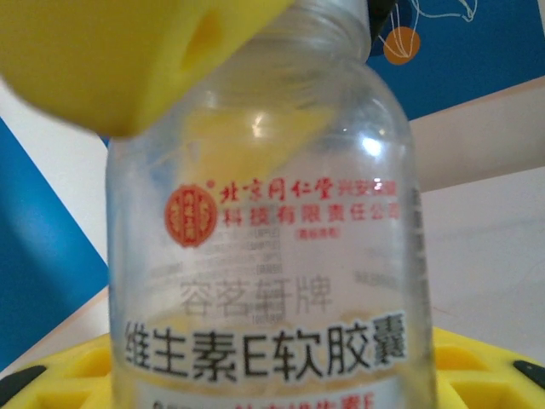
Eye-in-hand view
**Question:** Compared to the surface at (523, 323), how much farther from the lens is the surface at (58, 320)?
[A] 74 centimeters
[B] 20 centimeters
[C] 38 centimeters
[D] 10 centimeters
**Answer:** [B] 20 centimeters

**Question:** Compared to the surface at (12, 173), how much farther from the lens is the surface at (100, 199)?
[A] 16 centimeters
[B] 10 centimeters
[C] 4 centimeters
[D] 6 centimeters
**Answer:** [B] 10 centimeters

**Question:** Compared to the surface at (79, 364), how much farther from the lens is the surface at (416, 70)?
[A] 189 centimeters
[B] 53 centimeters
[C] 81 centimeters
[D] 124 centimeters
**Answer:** [B] 53 centimeters

